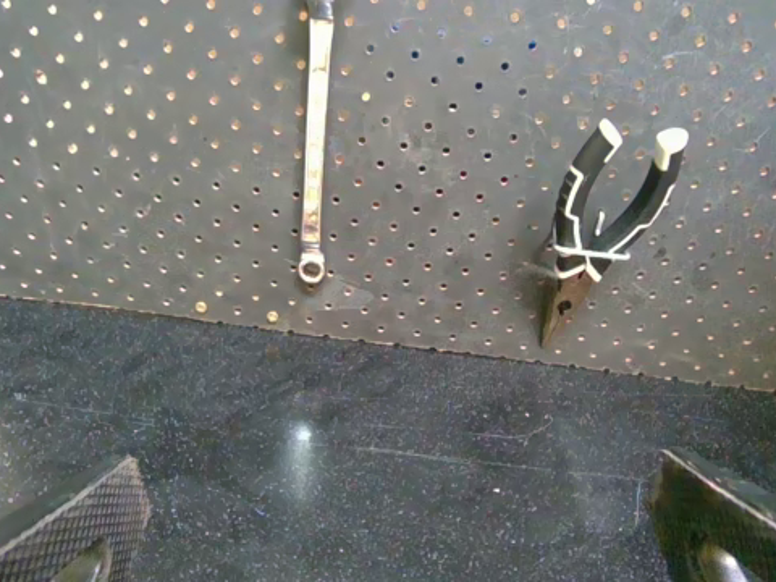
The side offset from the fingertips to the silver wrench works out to 0.070 metres to the left.
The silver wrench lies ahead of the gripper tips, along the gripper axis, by 0.254 metres.
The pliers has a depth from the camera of 0.318 metres.
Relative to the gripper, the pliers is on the right.
